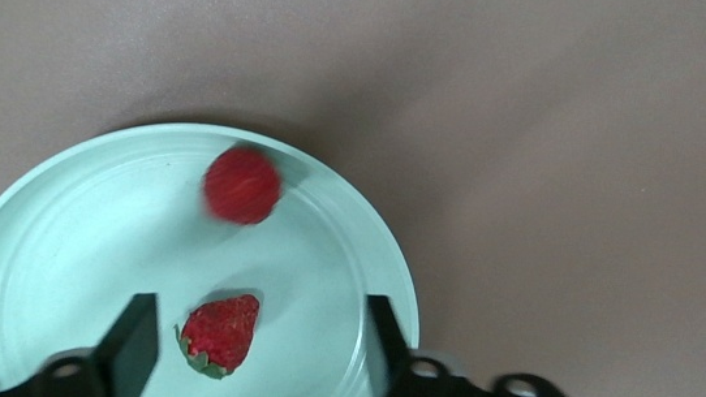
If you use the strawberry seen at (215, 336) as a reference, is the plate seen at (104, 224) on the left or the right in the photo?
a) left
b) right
a) left
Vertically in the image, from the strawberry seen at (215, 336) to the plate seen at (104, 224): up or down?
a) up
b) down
a) up
